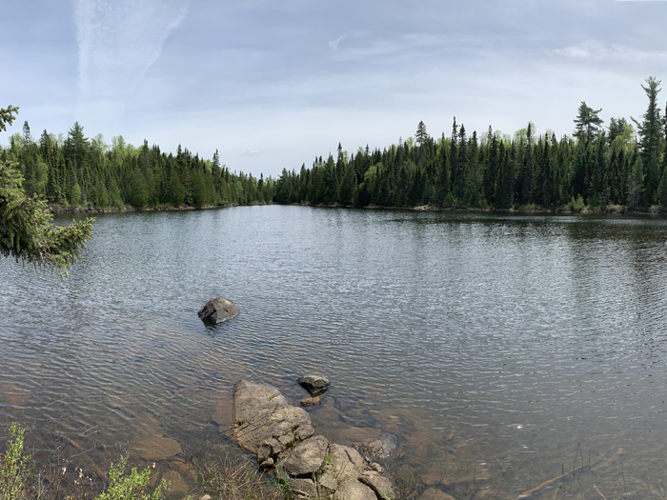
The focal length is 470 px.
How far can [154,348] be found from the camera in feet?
58.5

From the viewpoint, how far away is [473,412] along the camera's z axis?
41.2 feet

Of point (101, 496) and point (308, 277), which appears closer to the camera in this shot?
point (101, 496)

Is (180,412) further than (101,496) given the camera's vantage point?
Yes

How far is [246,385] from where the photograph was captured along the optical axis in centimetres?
1394

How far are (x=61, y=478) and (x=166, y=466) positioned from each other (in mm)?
1916

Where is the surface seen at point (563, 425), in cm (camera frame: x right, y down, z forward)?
(596, 454, 1181)

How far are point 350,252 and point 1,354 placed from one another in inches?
1169

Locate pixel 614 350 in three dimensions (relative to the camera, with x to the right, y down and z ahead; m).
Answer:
(10.66, 3.84, 17.23)

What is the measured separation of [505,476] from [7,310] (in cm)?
2288

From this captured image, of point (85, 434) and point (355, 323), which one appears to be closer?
point (85, 434)

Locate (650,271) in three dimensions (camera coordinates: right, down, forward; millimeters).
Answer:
(22892, 1592, 32613)

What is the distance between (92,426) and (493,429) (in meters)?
10.00

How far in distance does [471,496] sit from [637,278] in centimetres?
2775

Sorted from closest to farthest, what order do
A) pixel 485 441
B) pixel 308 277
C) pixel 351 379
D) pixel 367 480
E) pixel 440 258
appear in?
1. pixel 367 480
2. pixel 485 441
3. pixel 351 379
4. pixel 308 277
5. pixel 440 258

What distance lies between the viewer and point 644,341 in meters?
18.2

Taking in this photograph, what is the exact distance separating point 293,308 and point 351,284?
6432 millimetres

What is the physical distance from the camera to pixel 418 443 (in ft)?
36.4

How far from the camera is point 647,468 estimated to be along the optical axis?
391 inches

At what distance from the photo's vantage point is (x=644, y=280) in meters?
29.7

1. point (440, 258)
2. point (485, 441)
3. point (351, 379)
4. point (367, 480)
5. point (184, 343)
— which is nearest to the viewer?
point (367, 480)

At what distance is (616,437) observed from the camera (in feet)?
36.7

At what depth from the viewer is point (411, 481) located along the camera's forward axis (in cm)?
957
